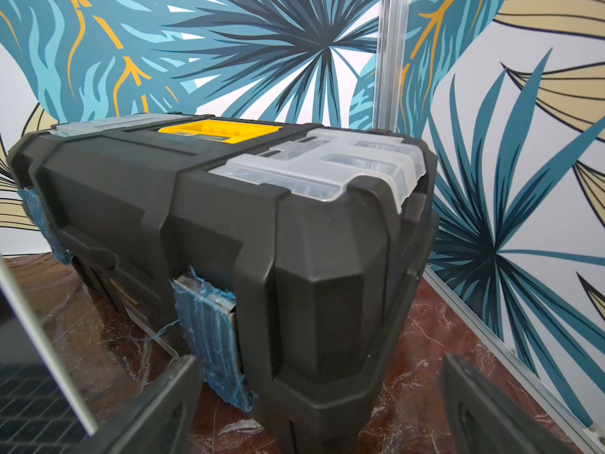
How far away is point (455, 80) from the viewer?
309 mm

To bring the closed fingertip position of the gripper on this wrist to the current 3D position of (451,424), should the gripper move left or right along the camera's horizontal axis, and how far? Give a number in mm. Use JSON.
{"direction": "right", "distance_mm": 47}

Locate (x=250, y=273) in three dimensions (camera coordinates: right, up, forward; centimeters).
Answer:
(-1.9, -1.6, 9.9)

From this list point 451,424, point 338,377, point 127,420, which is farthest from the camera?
point 338,377

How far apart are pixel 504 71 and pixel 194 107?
0.422m

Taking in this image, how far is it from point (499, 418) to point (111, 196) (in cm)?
20.6

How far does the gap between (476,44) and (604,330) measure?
0.952 ft

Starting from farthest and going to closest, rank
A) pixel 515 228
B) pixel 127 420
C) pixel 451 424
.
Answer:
pixel 515 228 → pixel 451 424 → pixel 127 420

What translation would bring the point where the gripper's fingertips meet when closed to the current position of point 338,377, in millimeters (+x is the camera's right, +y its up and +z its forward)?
(9, -11, 15)

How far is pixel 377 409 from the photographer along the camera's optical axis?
203mm

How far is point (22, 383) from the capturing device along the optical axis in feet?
0.825

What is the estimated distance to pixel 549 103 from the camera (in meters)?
0.208

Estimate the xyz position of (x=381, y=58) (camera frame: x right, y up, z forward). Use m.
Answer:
(0.138, 0.271, 0.428)

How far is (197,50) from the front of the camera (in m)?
0.395

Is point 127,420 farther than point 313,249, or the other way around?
point 313,249

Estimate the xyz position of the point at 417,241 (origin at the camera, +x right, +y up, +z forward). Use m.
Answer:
(0.083, -0.010, 0.178)

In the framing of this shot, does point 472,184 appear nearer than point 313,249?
No

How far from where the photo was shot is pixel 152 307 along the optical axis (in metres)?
0.177

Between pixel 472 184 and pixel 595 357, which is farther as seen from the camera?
pixel 472 184

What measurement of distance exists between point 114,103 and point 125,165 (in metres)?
0.322

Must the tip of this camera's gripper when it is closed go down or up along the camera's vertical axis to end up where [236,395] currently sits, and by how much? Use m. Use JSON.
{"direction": "down", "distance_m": 0.037}

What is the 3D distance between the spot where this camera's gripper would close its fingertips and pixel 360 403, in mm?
30

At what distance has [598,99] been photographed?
0.577ft

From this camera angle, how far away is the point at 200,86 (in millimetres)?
414

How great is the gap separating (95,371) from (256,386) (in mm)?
224

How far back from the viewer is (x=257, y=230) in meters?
0.105

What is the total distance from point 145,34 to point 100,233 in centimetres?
31.9
